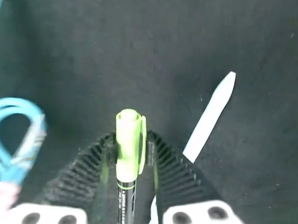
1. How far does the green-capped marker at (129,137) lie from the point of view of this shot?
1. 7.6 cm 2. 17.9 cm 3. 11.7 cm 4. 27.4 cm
3.
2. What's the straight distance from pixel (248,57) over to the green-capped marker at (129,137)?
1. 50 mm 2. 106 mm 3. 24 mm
2.
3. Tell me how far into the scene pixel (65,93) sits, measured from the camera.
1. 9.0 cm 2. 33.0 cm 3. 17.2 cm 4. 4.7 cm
3.
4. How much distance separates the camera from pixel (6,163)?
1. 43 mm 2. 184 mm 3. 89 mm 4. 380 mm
2.
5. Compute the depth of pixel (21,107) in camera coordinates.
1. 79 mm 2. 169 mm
2.
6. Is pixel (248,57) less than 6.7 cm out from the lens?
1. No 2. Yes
1.
